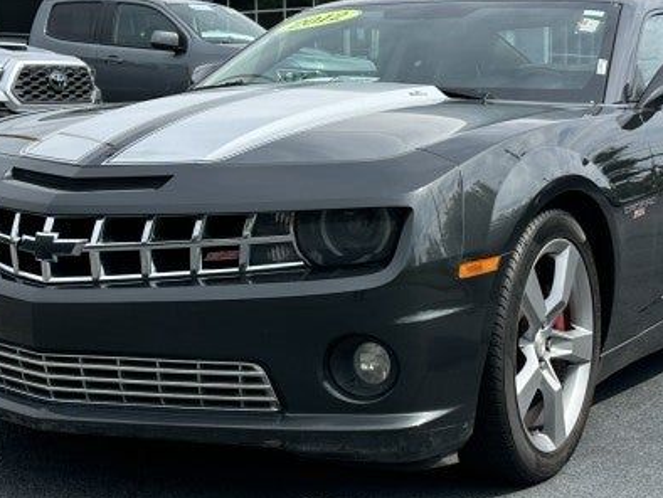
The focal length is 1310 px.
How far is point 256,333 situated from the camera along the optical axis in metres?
3.13

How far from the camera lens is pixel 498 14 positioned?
4713mm

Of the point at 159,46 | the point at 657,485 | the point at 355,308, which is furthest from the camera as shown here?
the point at 159,46

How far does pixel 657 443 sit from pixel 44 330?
198 centimetres

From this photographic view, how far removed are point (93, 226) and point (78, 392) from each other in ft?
1.41

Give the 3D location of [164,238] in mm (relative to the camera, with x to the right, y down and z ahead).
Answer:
(-412, -27, 3211)

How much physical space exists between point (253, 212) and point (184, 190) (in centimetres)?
19

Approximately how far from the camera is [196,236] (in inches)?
125

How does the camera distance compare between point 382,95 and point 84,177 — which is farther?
point 382,95

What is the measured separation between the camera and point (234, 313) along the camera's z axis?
3132mm

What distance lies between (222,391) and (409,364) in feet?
1.53

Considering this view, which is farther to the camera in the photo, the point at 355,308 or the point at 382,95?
the point at 382,95

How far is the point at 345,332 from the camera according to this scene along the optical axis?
3.11m

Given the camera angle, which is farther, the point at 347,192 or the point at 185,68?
the point at 185,68

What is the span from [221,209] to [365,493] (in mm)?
929

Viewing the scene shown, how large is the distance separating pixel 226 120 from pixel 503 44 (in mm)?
1277

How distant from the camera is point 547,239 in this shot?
3590mm

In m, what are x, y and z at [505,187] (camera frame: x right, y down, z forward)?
(0.45, -0.16, 3.41)

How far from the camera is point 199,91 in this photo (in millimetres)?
4645

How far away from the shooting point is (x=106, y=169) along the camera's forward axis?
11.0 ft

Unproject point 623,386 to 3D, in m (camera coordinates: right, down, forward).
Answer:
(1.08, 0.51, 4.83)

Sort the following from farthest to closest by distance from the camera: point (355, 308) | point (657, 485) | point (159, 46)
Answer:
1. point (159, 46)
2. point (657, 485)
3. point (355, 308)

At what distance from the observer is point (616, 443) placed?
410 centimetres
